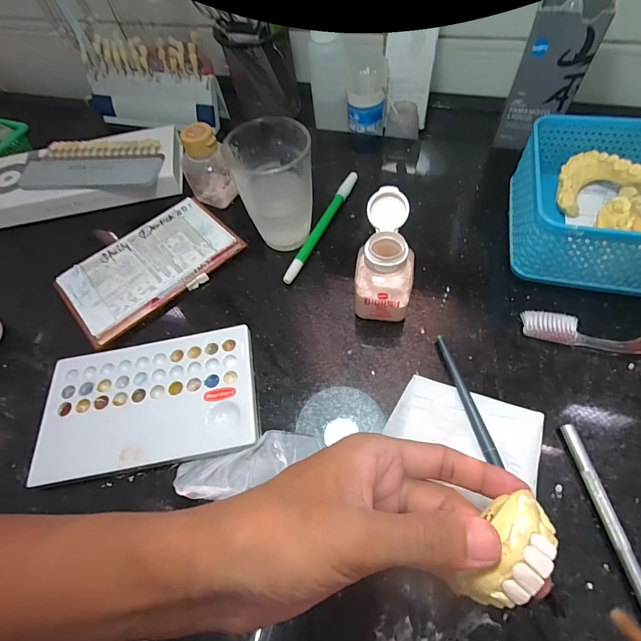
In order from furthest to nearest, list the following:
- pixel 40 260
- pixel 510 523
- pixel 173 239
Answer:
pixel 40 260 → pixel 173 239 → pixel 510 523

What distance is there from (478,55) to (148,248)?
44.8 centimetres

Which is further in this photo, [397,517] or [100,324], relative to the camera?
[100,324]

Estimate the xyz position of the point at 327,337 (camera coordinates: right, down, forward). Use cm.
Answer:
(0.5, 1.4, 28.9)

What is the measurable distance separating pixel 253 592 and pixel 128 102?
536 millimetres

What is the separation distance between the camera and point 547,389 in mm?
253

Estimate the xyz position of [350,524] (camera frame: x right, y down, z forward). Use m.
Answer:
(0.012, 0.081, 0.145)

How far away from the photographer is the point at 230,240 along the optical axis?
0.332 m

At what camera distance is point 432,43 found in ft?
1.177

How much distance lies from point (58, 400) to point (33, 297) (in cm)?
22.2

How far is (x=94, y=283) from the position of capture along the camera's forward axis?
12.55 inches

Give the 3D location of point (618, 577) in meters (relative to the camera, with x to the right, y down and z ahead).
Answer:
(0.162, 0.140, 0.197)

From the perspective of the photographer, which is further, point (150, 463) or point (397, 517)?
point (150, 463)

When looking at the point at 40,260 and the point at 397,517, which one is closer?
the point at 397,517

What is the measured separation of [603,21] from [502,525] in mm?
371

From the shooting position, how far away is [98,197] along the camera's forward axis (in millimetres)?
382

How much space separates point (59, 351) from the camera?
313 mm

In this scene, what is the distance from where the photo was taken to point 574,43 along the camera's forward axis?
296mm

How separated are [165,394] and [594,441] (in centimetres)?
29.2

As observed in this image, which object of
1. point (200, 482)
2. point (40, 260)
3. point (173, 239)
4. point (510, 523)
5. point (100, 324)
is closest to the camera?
point (510, 523)

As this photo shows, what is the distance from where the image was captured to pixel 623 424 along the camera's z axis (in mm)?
235

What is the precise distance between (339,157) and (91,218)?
11.50 inches

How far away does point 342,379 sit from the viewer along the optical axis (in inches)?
10.67
